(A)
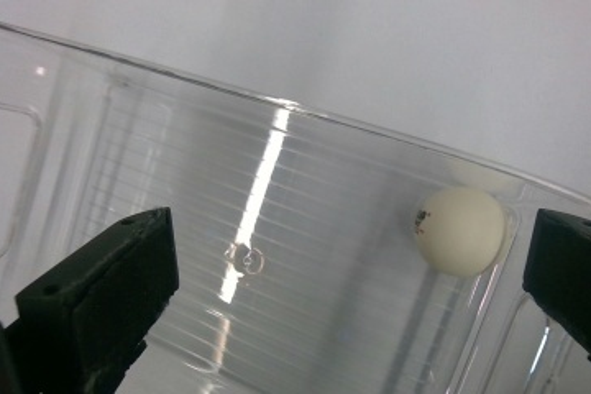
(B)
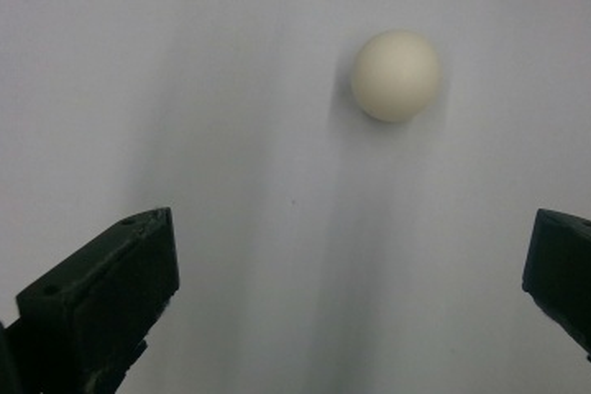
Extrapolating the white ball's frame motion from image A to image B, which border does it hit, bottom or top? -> Top.
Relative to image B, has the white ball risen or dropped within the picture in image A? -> Dropped.
